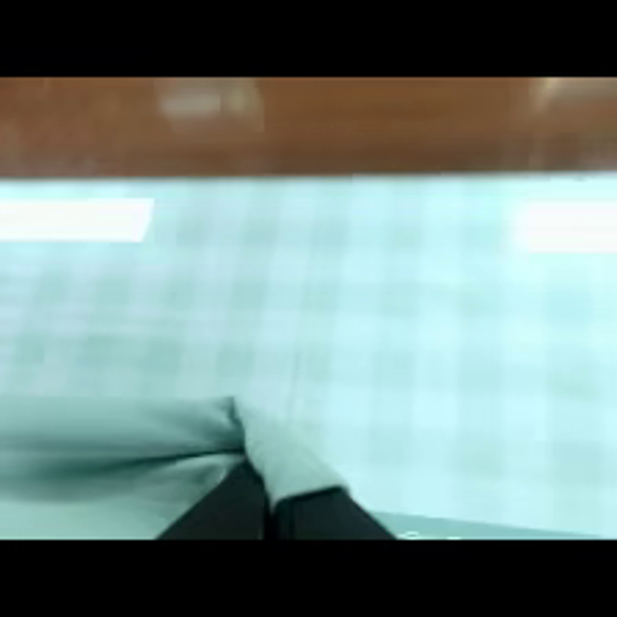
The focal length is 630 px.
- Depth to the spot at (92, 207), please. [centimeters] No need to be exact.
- Approximately 78 centimeters
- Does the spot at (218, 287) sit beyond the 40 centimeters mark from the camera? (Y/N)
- Y
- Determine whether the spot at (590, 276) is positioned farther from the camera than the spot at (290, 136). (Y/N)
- N
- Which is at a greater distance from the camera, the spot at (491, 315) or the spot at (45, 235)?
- The spot at (45, 235)
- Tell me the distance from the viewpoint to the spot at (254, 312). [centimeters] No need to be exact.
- Approximately 68 centimeters
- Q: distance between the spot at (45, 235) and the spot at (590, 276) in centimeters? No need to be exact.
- Approximately 62 centimeters
